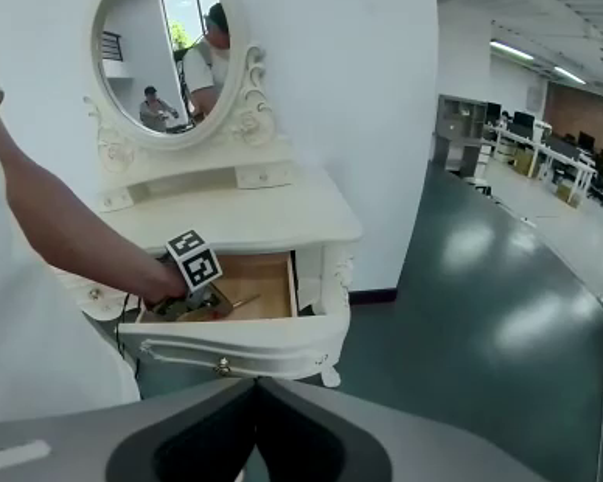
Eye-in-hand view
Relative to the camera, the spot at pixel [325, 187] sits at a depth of 72.4 cm.
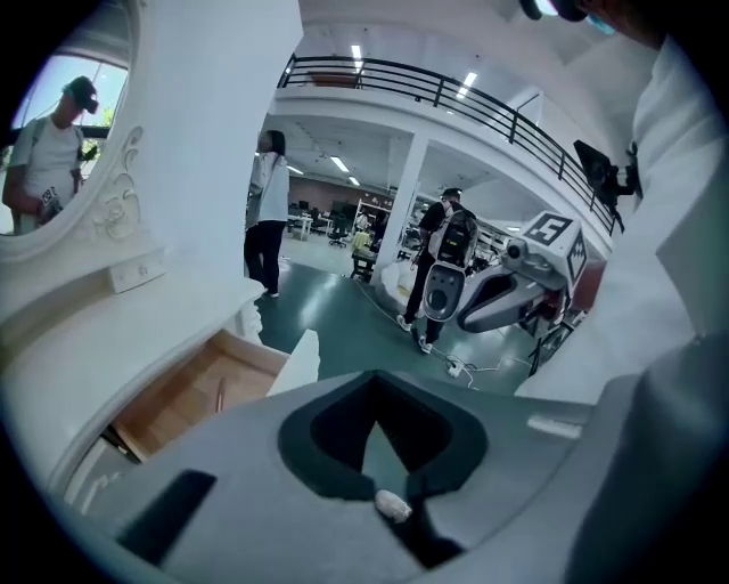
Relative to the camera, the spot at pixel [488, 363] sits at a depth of 187.3 cm.
